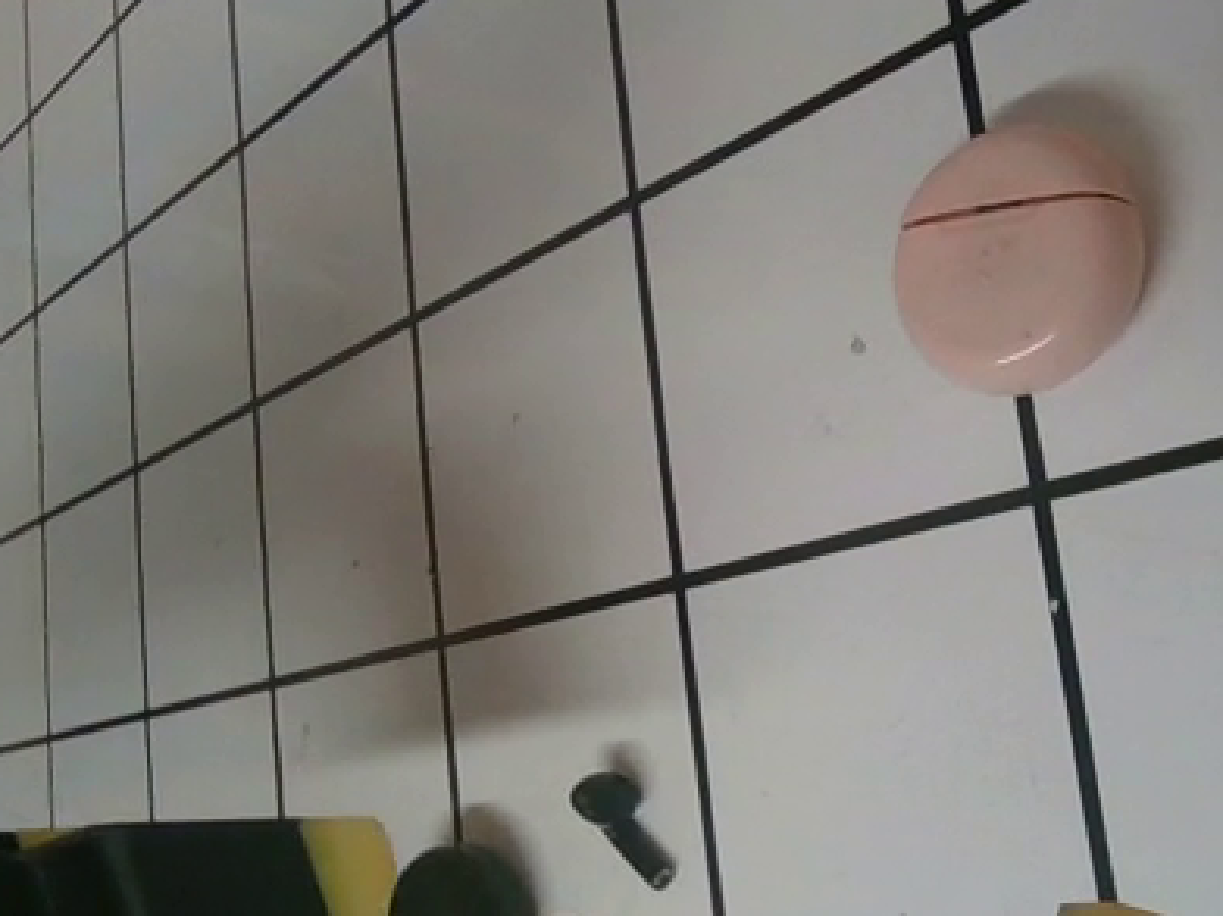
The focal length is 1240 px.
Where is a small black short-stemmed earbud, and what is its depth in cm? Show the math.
Position in the image: (605, 798)
Endpoints: (588, 779), (674, 865)
Size in the image = sqrt((674 - 588)^2 + (865 - 779)^2) = 122 px
Real size: about 3.0 cm
Depth = focal length * real size / size in the image = 1240 * 3.0 / 122 = 30.5 cm
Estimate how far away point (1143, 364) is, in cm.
22.9
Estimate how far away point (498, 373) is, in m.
0.352
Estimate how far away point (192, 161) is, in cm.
48.2
